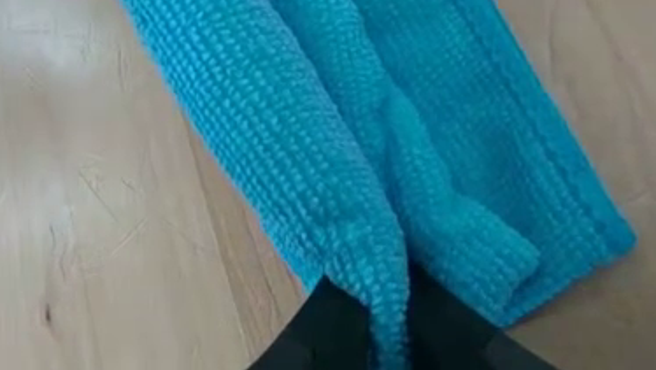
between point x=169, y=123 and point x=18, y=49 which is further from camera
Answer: Probably point x=18, y=49.
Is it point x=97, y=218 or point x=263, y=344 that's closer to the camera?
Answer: Point x=263, y=344 is closer.
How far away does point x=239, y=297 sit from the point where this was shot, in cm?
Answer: Somewhere near 12.9 centimetres.
